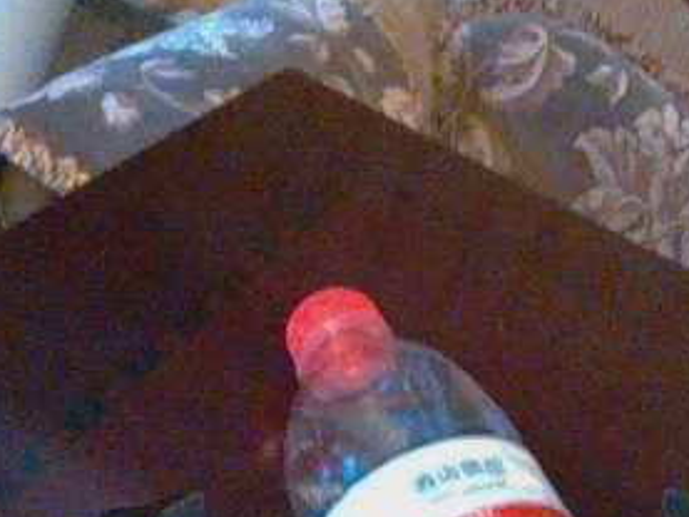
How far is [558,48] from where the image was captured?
1363 mm

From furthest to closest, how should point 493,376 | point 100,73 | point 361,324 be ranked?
point 100,73 → point 493,376 → point 361,324

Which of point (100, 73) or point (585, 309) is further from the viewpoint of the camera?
point (100, 73)

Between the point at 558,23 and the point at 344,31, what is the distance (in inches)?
13.01

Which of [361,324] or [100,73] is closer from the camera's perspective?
[361,324]

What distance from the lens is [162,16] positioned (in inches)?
97.32

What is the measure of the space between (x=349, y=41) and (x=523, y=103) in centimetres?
28.3

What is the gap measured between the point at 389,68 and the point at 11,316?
0.99 metres

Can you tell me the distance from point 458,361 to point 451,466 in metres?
0.15

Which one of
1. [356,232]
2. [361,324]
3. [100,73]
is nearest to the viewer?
[361,324]

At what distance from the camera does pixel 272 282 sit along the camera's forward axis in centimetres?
37.8

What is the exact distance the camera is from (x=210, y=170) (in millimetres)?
429

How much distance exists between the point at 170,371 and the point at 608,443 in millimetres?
164

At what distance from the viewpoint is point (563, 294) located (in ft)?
1.44

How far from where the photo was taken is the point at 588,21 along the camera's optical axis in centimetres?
139.0

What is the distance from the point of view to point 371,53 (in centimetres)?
125.0

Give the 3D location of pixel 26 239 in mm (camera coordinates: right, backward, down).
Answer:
(-113, -353, -6)

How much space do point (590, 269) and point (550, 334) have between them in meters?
0.07

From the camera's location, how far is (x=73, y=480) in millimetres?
274

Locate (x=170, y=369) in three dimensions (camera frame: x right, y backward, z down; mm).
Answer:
(-57, -323, 36)

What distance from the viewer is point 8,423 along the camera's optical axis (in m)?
0.28

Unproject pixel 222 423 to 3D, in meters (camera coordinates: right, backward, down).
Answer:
(-0.038, -0.310, 0.052)

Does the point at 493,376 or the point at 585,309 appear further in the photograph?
the point at 585,309
